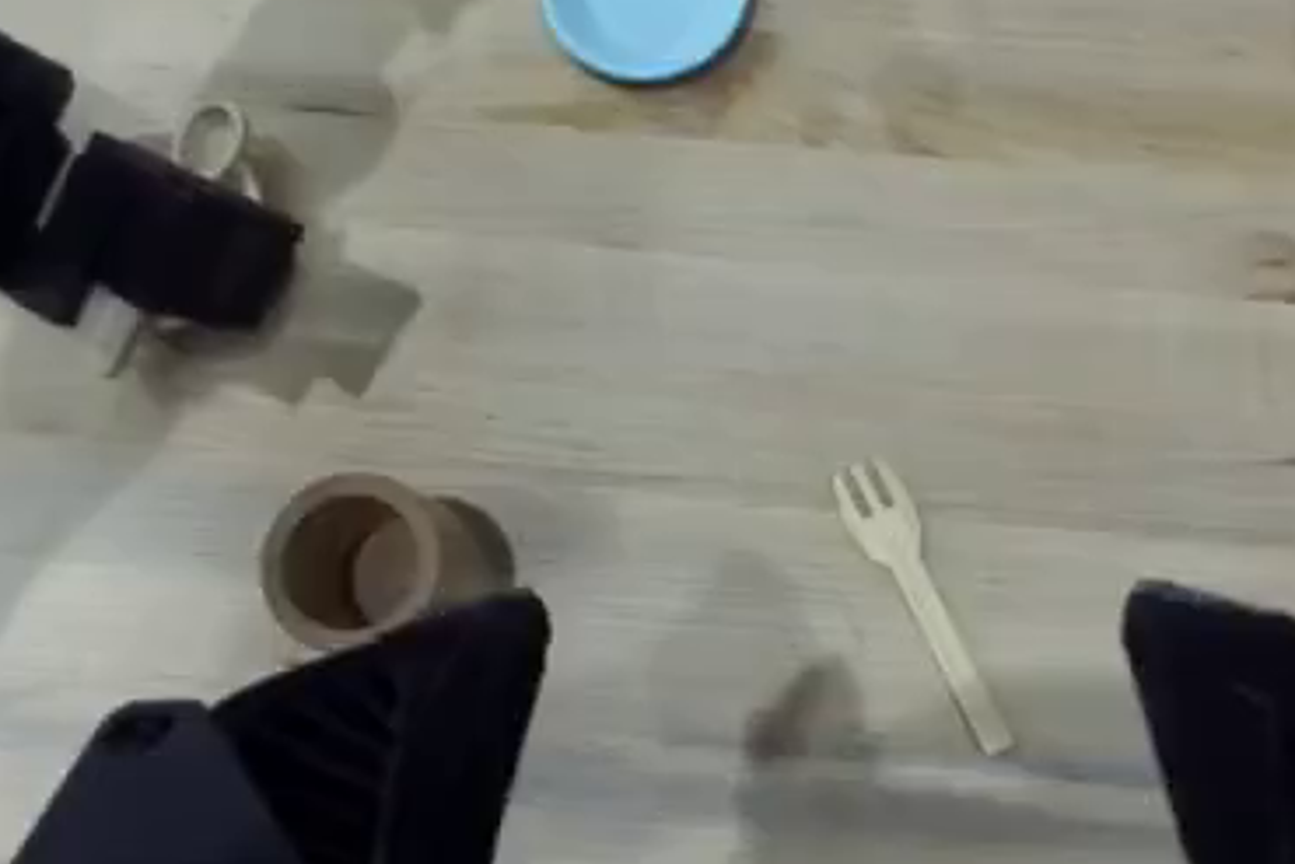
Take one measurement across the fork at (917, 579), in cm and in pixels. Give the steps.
True span: about 11.0 cm
Opposite edges: (851, 466), (1009, 734)
Span in the image = sqrt((1009 - 851)^2 + (734 - 466)^2) = 311 px
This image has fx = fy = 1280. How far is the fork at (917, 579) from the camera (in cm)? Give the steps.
Depth = focal length * true span / span in the image = 1280 * 11.0 / 311 = 45.3 cm
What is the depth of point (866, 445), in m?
0.46
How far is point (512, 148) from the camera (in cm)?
48.4
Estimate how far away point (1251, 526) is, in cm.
45.4
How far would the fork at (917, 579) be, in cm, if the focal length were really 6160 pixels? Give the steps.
Depth = focal length * true span / span in the image = 6160 * 11.0 / 311 = 217.9 cm
